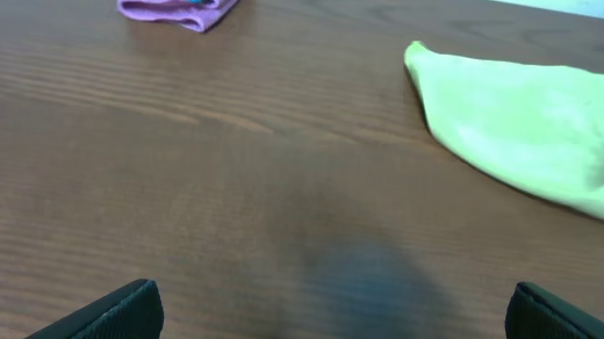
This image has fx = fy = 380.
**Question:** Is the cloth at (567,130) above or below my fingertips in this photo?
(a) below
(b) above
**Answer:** b

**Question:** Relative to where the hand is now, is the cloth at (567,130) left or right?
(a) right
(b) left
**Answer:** a

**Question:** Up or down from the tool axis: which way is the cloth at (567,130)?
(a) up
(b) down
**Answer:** b

